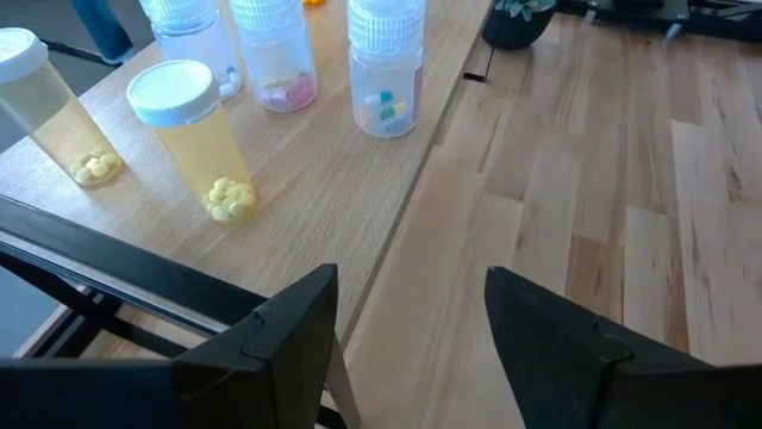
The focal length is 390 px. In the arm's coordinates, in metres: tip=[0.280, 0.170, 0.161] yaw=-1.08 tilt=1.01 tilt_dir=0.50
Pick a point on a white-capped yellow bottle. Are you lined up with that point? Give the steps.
White-capped yellow bottle: pixel (41, 103)
Going straight down, the gripper lands at: (406, 414)
Error right in the picture ≈ -0.140 m
Error up in the picture ≈ 0.071 m
Picture right, in the arm's axes = (cos(yaw), sin(yaw)) = (cos(-1.08), sin(-1.08)) = (0.471, -0.882)
Picture up, in the arm's axes = (-sin(yaw), cos(yaw)) = (0.882, 0.471)
Move = error right × picture right + error up × picture up = -0.140 × (0.471, -0.882) + 0.071 × (0.882, 0.471) = (-0.003, 0.157) m
New position = tip + move = (0.280, 0.170) + (-0.003, 0.157) = (0.277, 0.327) m
Length of the move = √((-0.003)² + 0.157²) = 0.157 m
Lined up (within 0.02 m)? 0.157 ≥ 0.02, so no
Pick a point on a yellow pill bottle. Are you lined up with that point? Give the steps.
Yellow pill bottle: pixel (173, 91)
Going straight down, the gripper lands at: (406, 414)
Error right in the picture ≈ -0.074 m
Error up in the picture ≈ 0.051 m
Picture right, in the arm's axes = (cos(yaw), sin(yaw)) = (cos(-1.08), sin(-1.08)) = (0.471, -0.882)
Picture up, in the arm's axes = (-sin(yaw), cos(yaw)) = (0.882, 0.471)
Move = error right × picture right + error up × picture up = -0.074 × (0.471, -0.882) + 0.051 × (0.882, 0.471) = (0.010, 0.089) m
New position = tip + move = (0.280, 0.170) + (0.010, 0.089) = (0.290, 0.259) m
Length of the move = √(0.010² + 0.089²) = 0.090 m
Lined up (within 0.02 m)? 0.090 ≥ 0.02, so no
